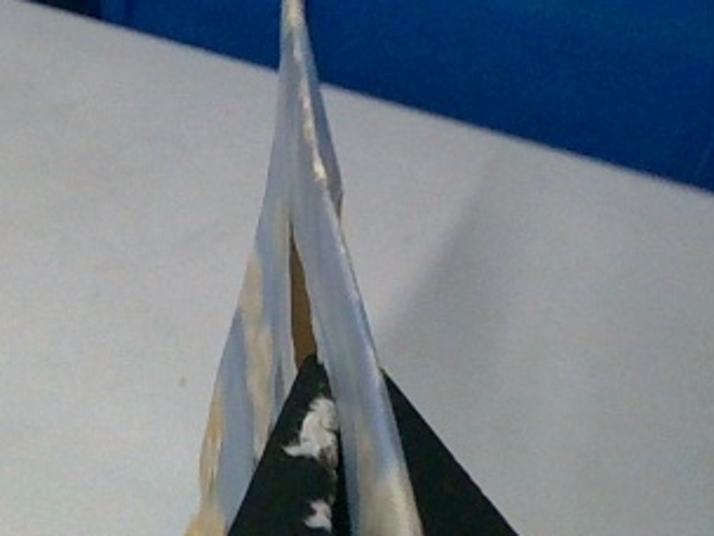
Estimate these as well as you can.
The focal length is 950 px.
Input: Which has the larger distance to the camera, the surface at (109, 358) or the surface at (172, 106)? Answer in JSON.
Output: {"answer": "surface at (172, 106)"}
Input: Which has the larger distance to the camera, the surface at (153, 386) or the surface at (621, 297)? Answer in JSON.
Output: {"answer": "surface at (621, 297)"}
Input: Which has the larger distance to the camera, the surface at (120, 255) or the surface at (142, 433)? Answer in JSON.
Output: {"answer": "surface at (120, 255)"}
Input: How far apart, point to point, are the surface at (153, 386) and the surface at (120, 255)? I need it in centimeters. Answer in JSON.
Output: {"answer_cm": 5.7}
Input: In the actual world, the surface at (621, 297) is how far from the surface at (97, 212)? I need it in centimeters. Answer in JSON.
Output: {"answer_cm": 17.9}
